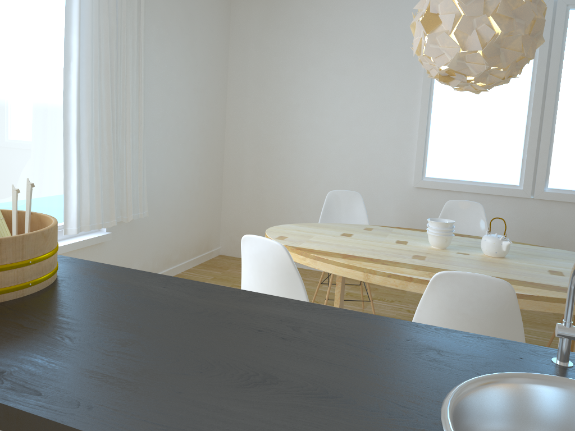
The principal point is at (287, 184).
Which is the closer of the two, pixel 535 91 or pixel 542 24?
pixel 542 24

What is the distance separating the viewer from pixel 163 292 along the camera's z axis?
117 centimetres

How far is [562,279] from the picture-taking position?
2.32 meters

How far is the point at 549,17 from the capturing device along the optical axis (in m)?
3.85

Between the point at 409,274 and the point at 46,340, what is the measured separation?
5.51 feet

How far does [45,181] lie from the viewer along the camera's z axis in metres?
3.05

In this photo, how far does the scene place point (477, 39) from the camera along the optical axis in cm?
225

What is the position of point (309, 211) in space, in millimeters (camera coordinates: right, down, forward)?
(211, 259, 4734)

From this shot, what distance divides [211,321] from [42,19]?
2613mm

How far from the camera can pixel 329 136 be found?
460cm

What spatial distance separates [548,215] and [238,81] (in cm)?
301

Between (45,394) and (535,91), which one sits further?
(535,91)

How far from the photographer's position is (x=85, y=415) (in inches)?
26.4

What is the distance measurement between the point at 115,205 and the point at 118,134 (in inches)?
18.8

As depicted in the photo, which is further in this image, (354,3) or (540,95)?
(354,3)

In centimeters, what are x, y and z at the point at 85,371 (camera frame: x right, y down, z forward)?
(-32, 30, 79)

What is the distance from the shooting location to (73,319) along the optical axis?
983mm

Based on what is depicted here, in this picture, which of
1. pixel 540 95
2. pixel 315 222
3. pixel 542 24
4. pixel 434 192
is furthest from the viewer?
pixel 315 222

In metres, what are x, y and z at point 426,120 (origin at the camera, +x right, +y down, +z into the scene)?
(1.19, -0.54, 4.24)

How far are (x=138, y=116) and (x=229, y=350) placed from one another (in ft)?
9.78

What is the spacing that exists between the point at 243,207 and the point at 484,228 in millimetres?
2347

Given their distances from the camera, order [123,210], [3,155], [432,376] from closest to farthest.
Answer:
1. [432,376]
2. [3,155]
3. [123,210]

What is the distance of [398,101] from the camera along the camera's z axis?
435cm
